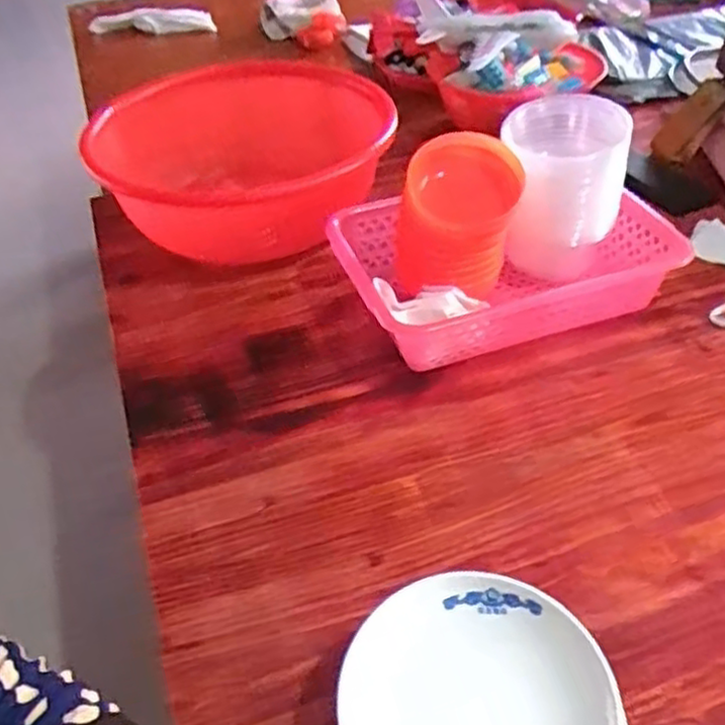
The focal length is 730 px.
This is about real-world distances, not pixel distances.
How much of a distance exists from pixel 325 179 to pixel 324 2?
0.899m

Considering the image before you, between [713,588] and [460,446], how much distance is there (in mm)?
210

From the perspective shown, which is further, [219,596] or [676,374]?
[676,374]

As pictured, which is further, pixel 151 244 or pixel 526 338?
pixel 151 244

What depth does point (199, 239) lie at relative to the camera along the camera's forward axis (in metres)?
0.788

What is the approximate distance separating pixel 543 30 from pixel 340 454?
29.54 inches

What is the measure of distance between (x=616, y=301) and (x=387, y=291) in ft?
0.724

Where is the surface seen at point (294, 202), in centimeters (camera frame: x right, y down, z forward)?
(-6.8, -16.1, 73.8)

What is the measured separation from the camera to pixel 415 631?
0.433m

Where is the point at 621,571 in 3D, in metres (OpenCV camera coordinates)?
(0.181, 0.147, 0.515)

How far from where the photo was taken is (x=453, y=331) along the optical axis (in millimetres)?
631

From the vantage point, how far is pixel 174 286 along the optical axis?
0.818 m

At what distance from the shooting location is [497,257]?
0.695m

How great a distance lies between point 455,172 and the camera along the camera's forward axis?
704 mm

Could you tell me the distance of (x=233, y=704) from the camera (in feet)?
1.529

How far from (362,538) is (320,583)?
0.047 metres

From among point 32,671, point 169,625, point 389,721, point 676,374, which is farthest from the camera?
point 676,374

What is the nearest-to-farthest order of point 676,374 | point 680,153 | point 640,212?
point 676,374
point 640,212
point 680,153

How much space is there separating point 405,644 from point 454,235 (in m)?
0.380

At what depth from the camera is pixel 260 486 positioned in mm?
598

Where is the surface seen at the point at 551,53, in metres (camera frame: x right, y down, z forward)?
(0.272, -0.446, 1.054)

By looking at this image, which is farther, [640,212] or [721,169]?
[721,169]

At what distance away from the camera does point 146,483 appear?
61.5 cm
